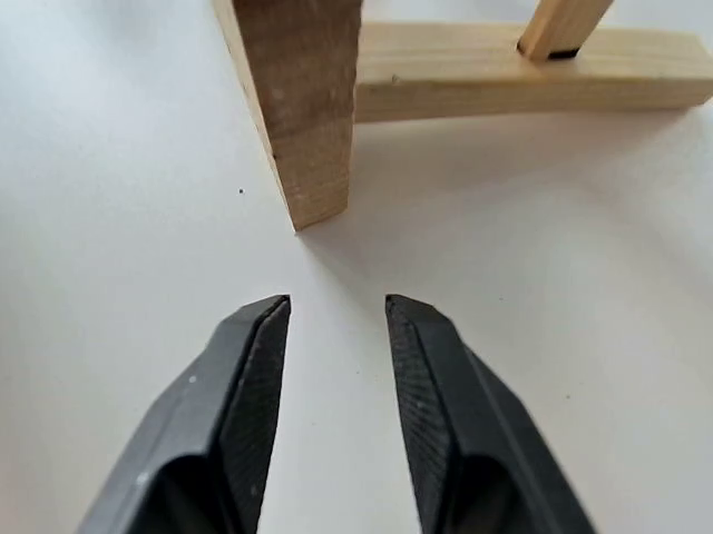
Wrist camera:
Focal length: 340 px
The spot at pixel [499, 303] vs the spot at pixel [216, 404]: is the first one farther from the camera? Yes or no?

yes

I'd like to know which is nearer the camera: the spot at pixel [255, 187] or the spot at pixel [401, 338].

the spot at pixel [401, 338]

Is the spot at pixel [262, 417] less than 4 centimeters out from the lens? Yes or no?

no

